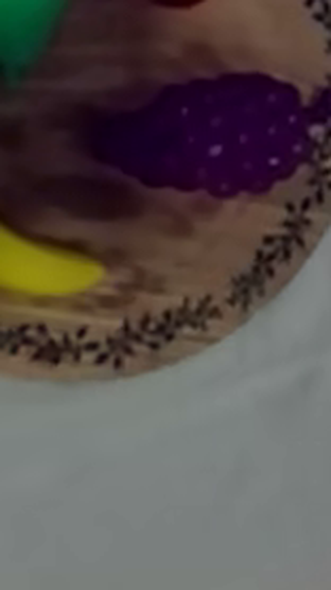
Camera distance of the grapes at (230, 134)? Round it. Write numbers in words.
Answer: forty centimetres
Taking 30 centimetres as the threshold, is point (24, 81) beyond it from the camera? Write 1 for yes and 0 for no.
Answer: 1
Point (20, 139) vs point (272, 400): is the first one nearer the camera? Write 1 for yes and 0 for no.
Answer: 1
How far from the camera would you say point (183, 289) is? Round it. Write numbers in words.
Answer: forty-seven centimetres
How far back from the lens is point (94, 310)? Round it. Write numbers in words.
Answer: forty-five centimetres
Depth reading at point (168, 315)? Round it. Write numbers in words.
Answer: forty-seven centimetres
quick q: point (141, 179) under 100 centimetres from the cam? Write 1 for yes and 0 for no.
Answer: 1
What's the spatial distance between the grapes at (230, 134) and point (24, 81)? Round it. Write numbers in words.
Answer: eleven centimetres
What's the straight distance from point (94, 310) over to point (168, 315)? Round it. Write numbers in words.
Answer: four centimetres
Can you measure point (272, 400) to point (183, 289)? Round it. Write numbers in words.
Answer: ten centimetres
